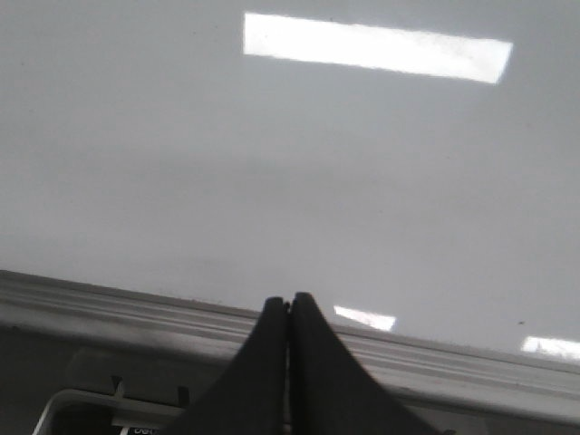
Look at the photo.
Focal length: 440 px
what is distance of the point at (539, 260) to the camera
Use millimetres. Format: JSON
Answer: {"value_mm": 187}
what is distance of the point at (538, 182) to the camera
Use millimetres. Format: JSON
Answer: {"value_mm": 185}
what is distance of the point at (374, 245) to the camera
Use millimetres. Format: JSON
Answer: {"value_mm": 186}
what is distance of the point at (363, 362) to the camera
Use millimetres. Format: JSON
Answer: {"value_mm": 156}
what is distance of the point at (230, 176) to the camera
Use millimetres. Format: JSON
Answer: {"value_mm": 184}
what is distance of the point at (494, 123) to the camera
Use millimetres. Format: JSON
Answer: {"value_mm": 184}
